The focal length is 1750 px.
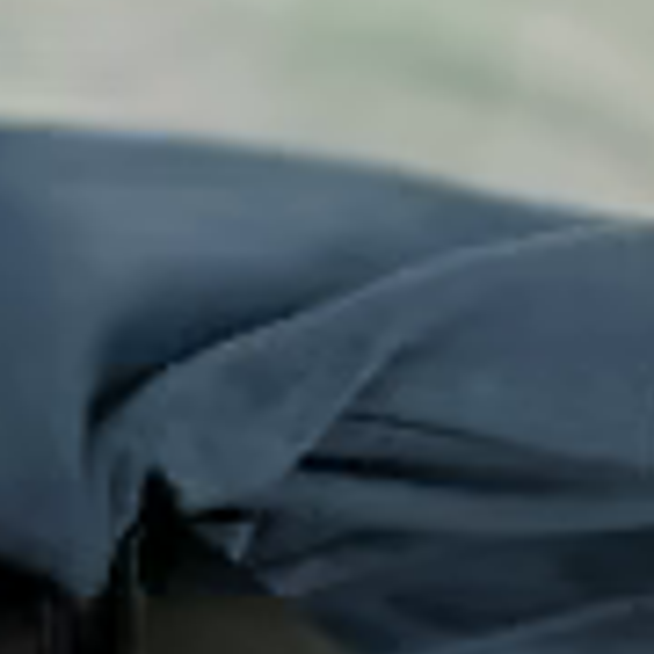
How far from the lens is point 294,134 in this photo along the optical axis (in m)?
0.27

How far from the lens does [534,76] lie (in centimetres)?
28.8

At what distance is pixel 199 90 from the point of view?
0.26 meters

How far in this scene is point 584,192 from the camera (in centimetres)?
29.5

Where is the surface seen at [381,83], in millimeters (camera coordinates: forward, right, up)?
(273, 8, 38)

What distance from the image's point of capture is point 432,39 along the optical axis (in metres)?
0.28

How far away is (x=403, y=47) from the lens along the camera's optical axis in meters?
0.28

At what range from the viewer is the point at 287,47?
26.3 cm

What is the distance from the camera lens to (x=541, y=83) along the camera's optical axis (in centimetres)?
28.9

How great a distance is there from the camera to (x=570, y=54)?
0.29 m
